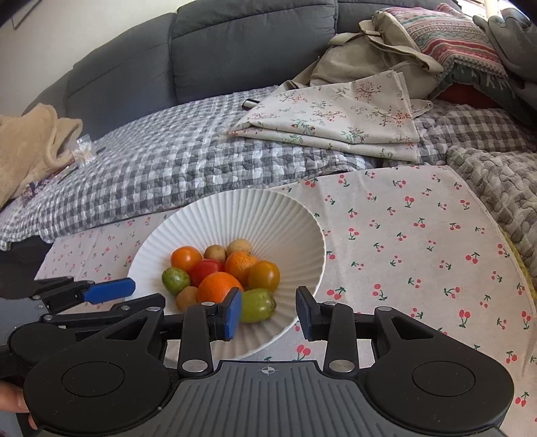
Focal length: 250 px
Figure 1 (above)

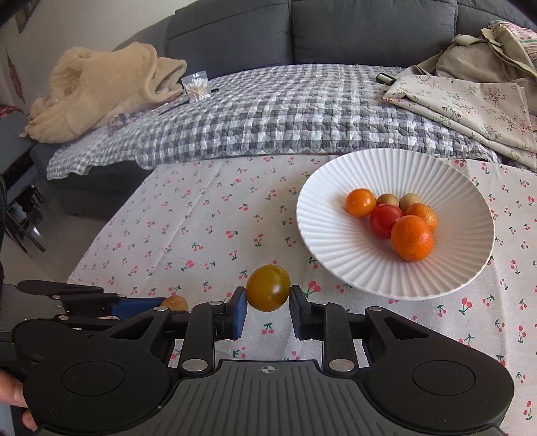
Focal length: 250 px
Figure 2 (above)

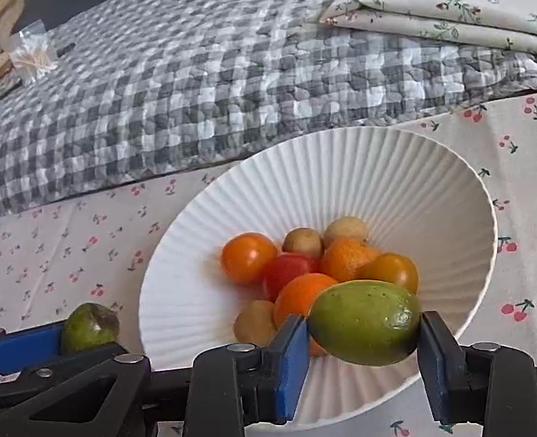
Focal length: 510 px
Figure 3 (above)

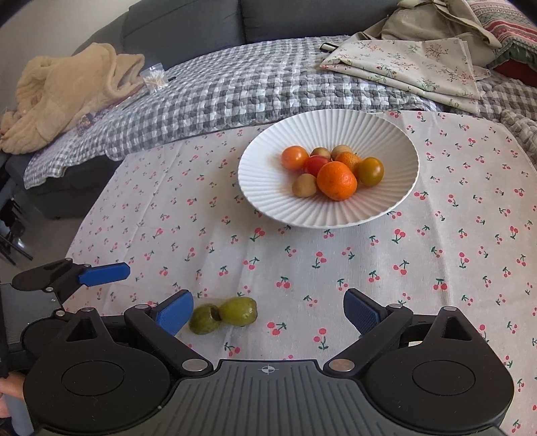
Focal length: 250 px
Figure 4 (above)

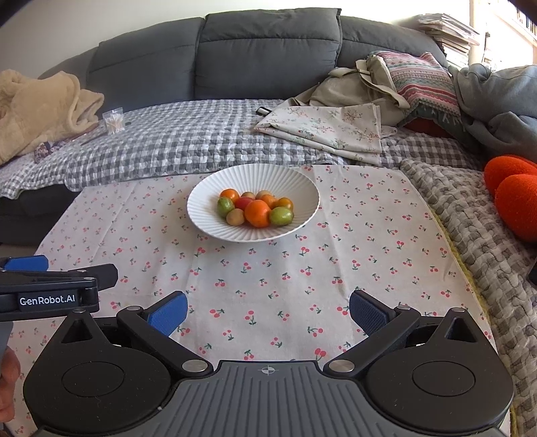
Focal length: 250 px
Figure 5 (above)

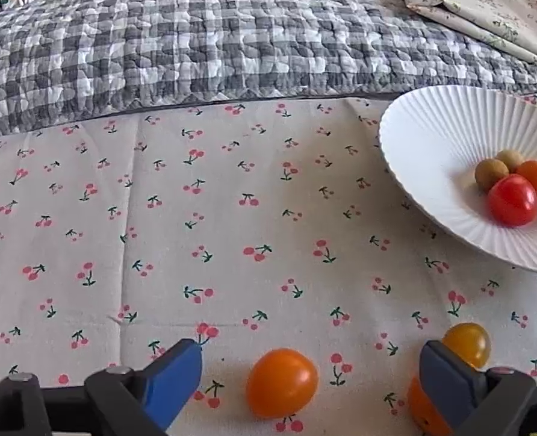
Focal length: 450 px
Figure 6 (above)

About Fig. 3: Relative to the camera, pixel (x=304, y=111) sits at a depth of 41.4 cm.
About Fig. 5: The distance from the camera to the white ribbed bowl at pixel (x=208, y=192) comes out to 43.3 cm.
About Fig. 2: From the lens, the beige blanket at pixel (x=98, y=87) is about 79.4 cm away.
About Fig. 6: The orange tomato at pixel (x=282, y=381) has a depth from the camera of 20.5 cm.
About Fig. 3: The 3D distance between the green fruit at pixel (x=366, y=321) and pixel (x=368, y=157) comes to 22.2 cm.
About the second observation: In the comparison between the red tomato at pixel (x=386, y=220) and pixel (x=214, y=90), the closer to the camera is the red tomato at pixel (x=386, y=220).
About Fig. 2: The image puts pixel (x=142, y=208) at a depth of 40.9 cm.
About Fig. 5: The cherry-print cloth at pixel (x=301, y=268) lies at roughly 34.2 cm from the camera.
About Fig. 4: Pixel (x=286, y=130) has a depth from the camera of 33.8 cm.
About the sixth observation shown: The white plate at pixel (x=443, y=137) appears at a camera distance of 34.9 cm.
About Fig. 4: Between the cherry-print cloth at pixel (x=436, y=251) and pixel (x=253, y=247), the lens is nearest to the cherry-print cloth at pixel (x=436, y=251).
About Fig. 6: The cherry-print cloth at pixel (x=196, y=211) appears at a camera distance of 31.4 cm.
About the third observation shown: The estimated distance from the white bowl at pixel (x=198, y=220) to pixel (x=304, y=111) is 13.1 cm.
